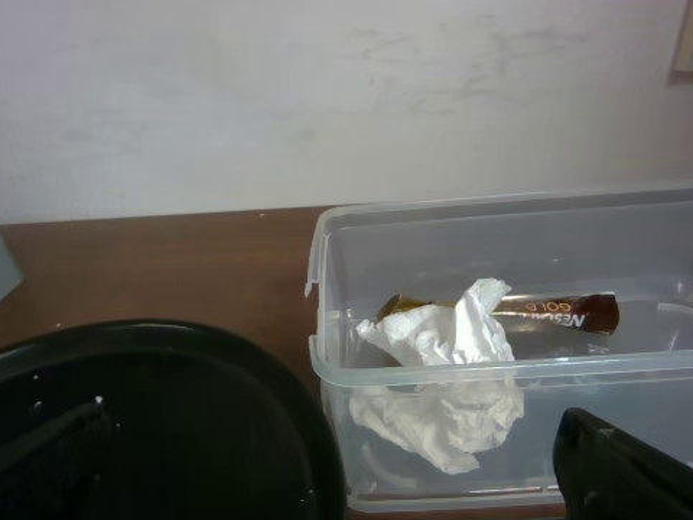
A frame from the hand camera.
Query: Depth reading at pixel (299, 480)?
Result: 26.7cm, roughly.
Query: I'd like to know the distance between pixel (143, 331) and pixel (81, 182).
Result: Around 35.4cm.
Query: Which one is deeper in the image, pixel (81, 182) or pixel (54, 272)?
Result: Pixel (81, 182) sits farther back.
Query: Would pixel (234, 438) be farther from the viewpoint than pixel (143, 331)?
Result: No.
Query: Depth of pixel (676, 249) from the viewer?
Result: Depth: 38.3cm.
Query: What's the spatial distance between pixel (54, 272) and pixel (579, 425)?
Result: About 57.4cm, straight-line.
